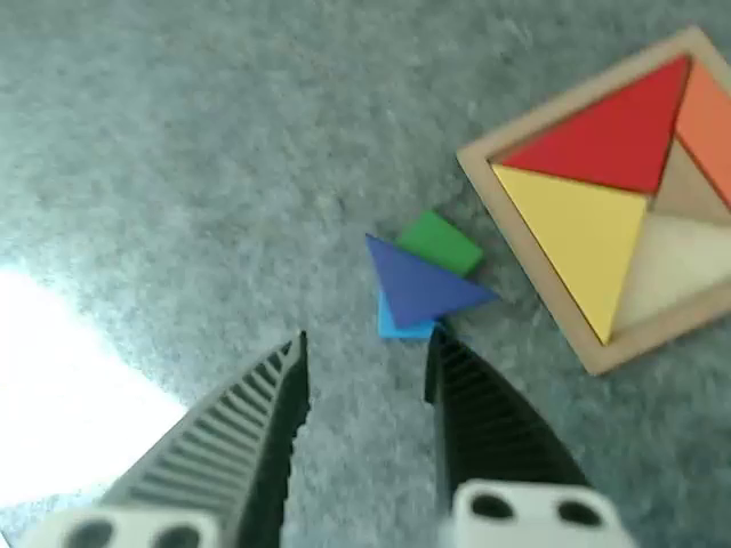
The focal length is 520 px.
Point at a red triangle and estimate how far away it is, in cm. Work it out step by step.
Location: (612, 143)
Edge pixels: (591, 105), (639, 190)
Span in the image = √((639 - 591)² + (190 - 105)²) = 98 px
True span ≈ 4.3 cm
Depth = focal length × true span / span in the image = 520 × 4.3 / 98 = 22.8 cm
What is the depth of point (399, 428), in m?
0.243
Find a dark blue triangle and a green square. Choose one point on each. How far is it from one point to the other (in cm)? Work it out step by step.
Dark blue triangle: pixel (423, 291), depth ≈ 23.0 cm
Green square: pixel (430, 239), depth ≈ 24.4 cm
Gap in the image plane ≈ 2.5 cm
Depth gap = 24.4 - 23.0 = 1.4 cm
Distance = √(gap in the image plane² + depth gap²) = √(2.5² + 1.4²) = 2.9 cm
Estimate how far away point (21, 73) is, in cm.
32.2
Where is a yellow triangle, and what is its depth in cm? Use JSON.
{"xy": [585, 225], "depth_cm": 22.8}
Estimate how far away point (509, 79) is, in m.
0.252
